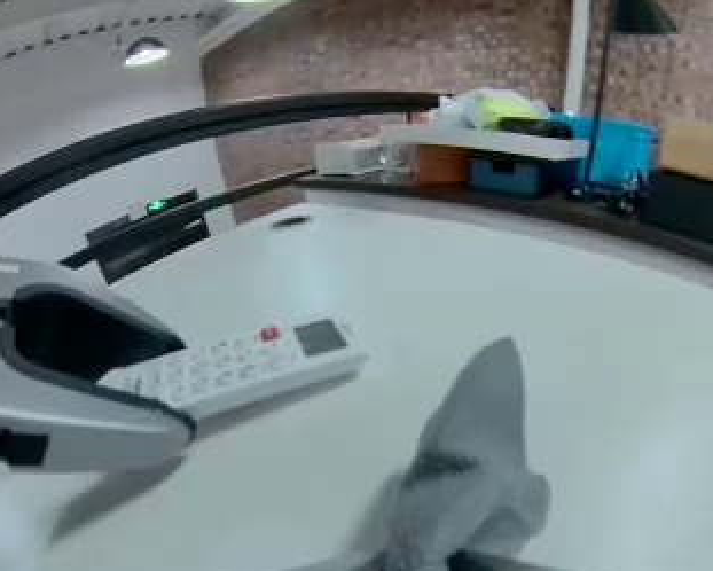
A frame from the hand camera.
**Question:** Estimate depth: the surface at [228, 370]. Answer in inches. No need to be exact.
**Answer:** About 7 in from the camera.

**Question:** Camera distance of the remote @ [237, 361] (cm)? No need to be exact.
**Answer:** The remote @ [237, 361] sits about 17 cm away.

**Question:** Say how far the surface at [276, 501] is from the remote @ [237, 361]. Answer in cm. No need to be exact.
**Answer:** I get 8 cm.

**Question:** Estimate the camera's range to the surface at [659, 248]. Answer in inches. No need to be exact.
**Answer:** The depth is 16 in.

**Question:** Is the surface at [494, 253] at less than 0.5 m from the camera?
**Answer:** Yes

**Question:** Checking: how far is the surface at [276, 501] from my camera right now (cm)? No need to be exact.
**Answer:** I'd say 12 cm.

